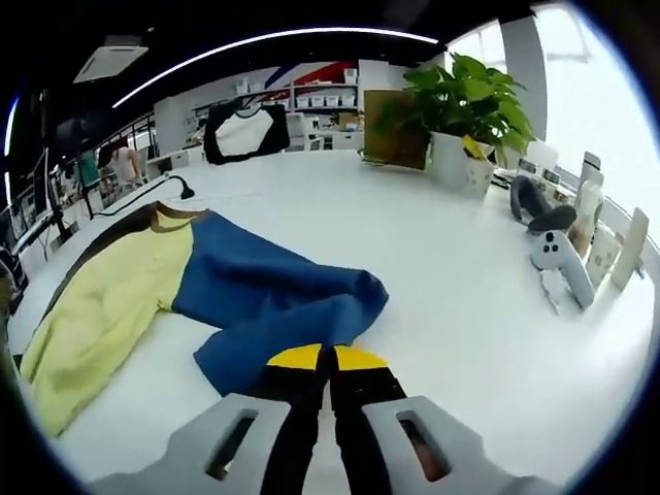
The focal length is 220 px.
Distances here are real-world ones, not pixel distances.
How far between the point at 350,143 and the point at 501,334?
2.774 metres

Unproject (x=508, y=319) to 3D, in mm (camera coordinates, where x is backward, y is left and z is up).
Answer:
(-137, -164, -66)

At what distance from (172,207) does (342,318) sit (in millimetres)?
463

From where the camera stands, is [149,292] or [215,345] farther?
[149,292]

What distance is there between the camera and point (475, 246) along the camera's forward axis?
23.7 cm

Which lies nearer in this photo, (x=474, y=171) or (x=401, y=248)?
(x=401, y=248)

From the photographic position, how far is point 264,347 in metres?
0.121

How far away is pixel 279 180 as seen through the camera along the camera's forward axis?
49.0 cm

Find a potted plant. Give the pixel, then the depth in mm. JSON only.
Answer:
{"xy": [459, 104], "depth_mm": 335}

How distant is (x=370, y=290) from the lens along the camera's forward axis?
0.160m

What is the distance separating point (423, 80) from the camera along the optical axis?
0.382 meters

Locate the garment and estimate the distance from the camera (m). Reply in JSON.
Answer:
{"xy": [259, 294], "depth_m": 0.177}

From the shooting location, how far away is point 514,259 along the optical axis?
20.9 centimetres

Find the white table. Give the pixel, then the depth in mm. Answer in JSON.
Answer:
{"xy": [454, 308], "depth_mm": 158}

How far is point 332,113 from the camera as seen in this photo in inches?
162.81

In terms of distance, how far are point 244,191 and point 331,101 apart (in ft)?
15.352

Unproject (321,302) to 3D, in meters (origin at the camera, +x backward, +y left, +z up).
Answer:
(-0.144, 0.005, -0.038)

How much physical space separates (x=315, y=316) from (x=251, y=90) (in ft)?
18.918

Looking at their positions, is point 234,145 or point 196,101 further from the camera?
point 196,101

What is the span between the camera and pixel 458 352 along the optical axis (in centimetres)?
12.4
